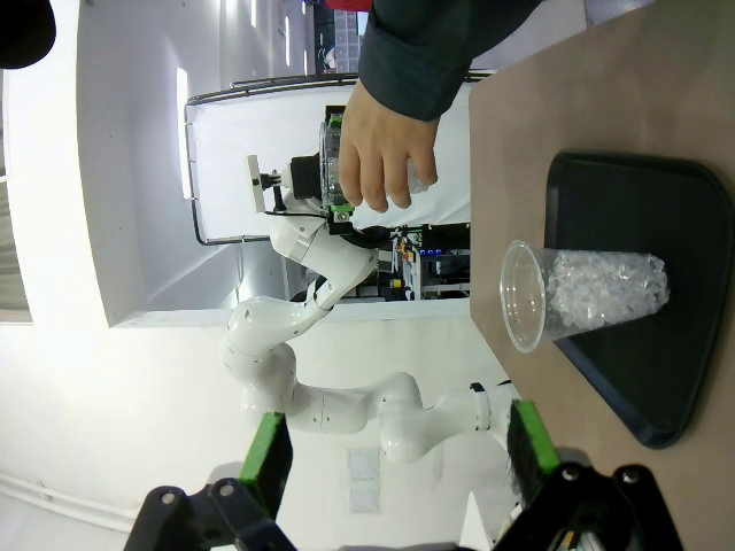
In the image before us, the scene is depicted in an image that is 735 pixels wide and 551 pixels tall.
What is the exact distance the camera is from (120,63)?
6.720ft

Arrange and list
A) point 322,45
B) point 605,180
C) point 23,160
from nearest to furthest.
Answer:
point 605,180 < point 23,160 < point 322,45

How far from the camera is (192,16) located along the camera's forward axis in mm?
2938

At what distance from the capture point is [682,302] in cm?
28.5

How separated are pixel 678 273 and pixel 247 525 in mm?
373

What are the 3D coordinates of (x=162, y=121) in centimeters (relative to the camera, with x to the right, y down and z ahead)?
(-158.1, -128.1, 271.3)

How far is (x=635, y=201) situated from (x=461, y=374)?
1796 mm

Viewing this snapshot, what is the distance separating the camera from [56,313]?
2009 millimetres

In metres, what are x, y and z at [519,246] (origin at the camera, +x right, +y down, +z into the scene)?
(0.123, -0.033, 0.316)

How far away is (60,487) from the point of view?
2.352 metres

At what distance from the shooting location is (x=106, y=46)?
6.128ft

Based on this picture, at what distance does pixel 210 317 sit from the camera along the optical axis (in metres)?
2.167

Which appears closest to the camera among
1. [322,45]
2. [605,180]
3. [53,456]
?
[605,180]

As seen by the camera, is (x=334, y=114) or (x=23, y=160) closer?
(x=334, y=114)

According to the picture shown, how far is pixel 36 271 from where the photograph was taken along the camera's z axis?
1934 millimetres

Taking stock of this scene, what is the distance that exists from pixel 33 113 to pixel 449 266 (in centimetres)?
308.2

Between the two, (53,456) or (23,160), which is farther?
(53,456)

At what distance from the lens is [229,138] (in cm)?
233.8

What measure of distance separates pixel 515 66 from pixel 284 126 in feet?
6.431

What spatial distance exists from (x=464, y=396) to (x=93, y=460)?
2.734 metres

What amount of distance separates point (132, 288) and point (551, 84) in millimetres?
2637

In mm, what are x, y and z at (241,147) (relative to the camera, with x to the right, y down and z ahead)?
(-777, -863, 2352)

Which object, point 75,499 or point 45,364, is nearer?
point 45,364
